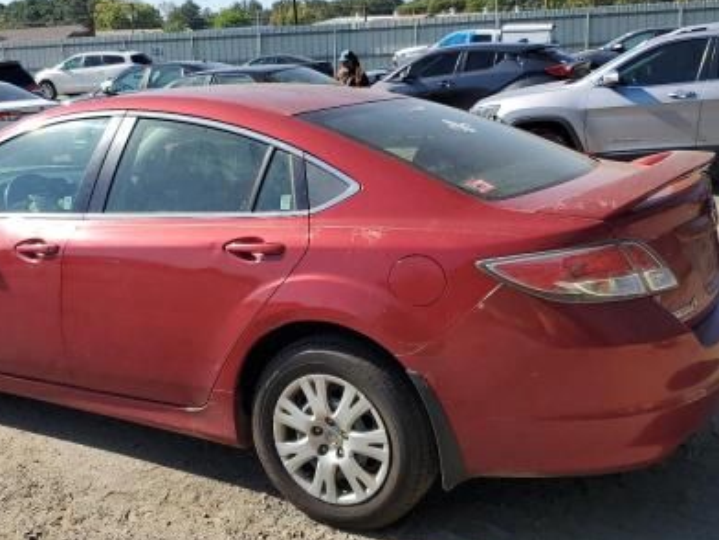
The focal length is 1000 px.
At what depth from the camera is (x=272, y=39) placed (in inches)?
1510

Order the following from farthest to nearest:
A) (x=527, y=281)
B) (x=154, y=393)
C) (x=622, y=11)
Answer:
(x=622, y=11), (x=154, y=393), (x=527, y=281)

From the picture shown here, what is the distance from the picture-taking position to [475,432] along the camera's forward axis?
3321mm

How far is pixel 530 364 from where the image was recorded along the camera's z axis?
321 cm

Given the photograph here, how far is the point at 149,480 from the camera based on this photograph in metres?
4.14

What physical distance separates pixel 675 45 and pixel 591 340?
7959 mm

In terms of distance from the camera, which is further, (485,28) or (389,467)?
(485,28)

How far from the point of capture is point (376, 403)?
135 inches

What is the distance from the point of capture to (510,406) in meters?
3.26

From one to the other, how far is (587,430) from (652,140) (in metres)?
7.73

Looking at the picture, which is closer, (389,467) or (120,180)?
(389,467)

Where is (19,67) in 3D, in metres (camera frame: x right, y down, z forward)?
(-6.73, -4.01, 19.40)

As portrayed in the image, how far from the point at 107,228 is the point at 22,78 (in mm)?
16724

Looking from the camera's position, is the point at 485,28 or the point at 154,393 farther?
the point at 485,28

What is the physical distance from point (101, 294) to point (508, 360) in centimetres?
172

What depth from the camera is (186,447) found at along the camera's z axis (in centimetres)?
448

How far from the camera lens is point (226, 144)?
12.8 feet

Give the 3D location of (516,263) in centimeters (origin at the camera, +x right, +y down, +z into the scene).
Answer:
(50, -2, 322)

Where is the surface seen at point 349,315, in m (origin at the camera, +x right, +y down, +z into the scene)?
(-0.04, 0.15, 3.39)

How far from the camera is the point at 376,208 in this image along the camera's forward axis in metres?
3.48

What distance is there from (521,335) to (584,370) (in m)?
0.22

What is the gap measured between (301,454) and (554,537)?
95 centimetres

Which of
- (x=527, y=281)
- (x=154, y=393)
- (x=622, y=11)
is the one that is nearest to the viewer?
(x=527, y=281)
